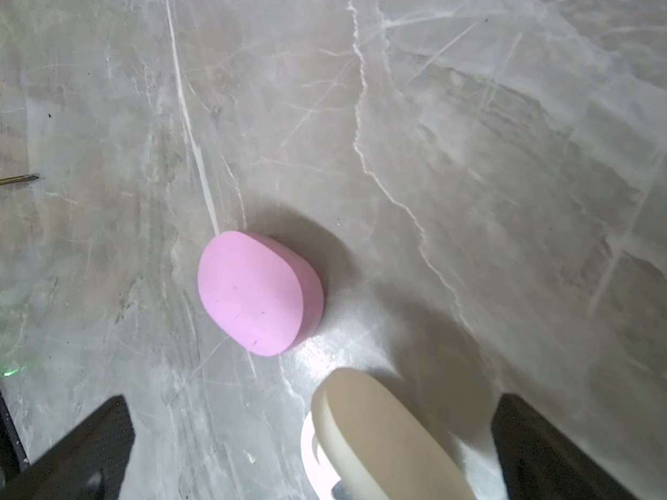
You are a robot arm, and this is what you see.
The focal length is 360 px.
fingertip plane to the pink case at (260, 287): 0.057m
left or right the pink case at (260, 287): left
